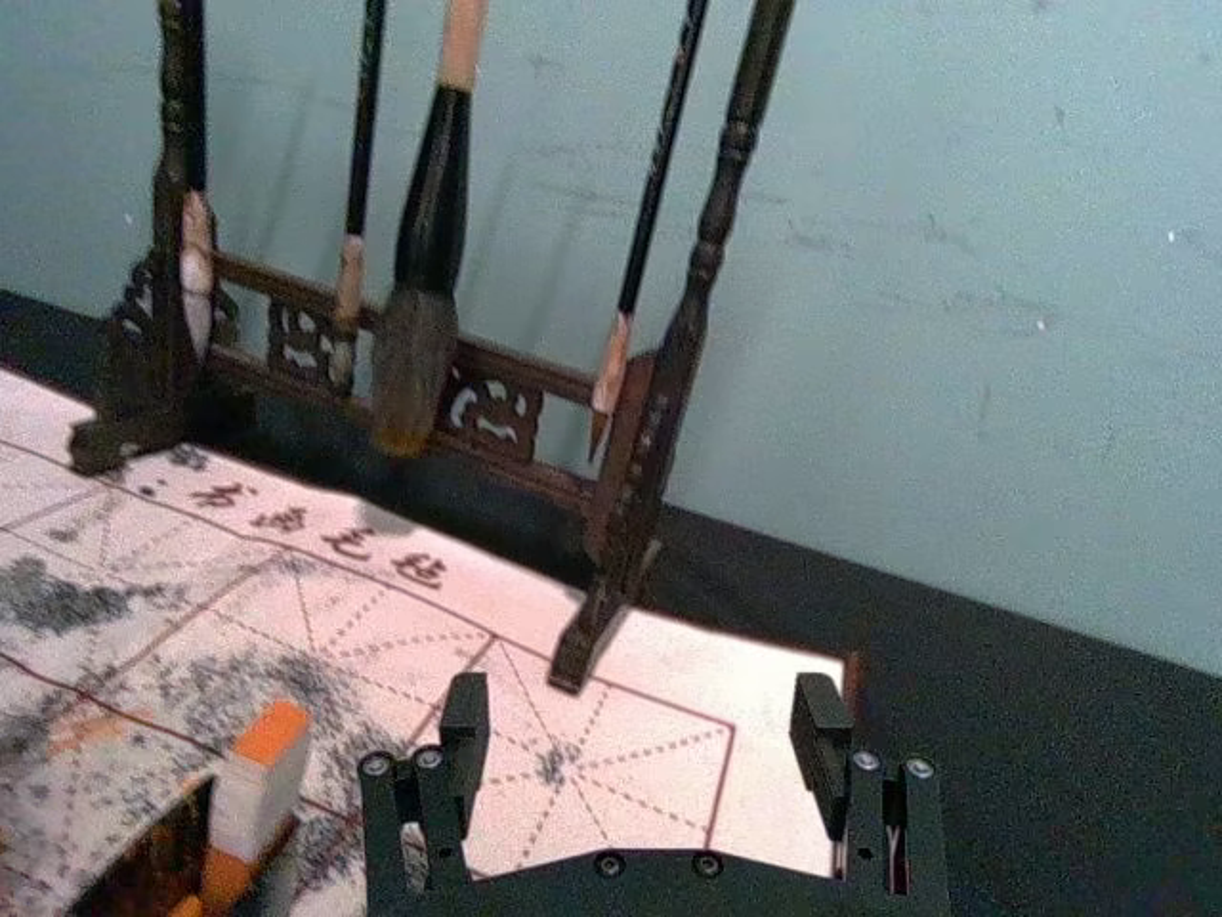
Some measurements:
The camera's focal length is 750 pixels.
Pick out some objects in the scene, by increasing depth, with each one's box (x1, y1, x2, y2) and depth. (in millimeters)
white calligraphy mat: [0, 373, 842, 917]; 278 mm
calligraphy brush: [370, 0, 487, 457]; 283 mm
calligraphy brush: [328, 0, 386, 394]; 311 mm
calligraphy brush: [179, 0, 214, 365]; 324 mm
wooden brush stand: [71, 0, 792, 693]; 361 mm

